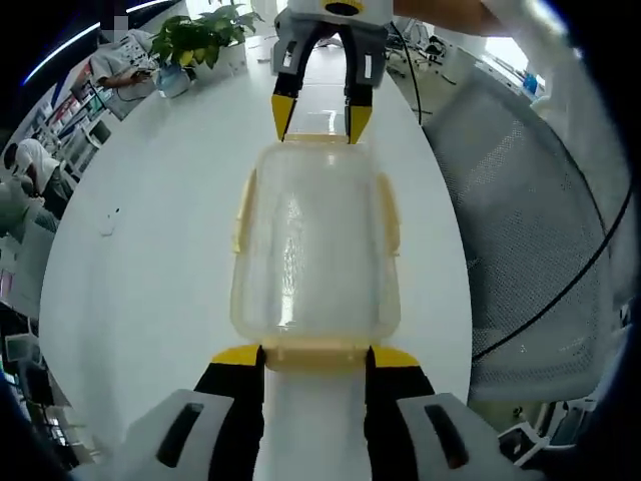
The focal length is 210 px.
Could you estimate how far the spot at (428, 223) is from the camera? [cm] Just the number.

23.0

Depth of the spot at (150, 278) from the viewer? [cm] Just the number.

22.0

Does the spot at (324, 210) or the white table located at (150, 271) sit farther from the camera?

white table located at (150, 271)

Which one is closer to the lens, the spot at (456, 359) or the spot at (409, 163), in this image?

spot at (456, 359)

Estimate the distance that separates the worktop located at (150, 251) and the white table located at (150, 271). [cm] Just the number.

3.2

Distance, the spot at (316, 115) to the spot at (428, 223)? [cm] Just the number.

26.6

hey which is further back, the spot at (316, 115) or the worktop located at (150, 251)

spot at (316, 115)

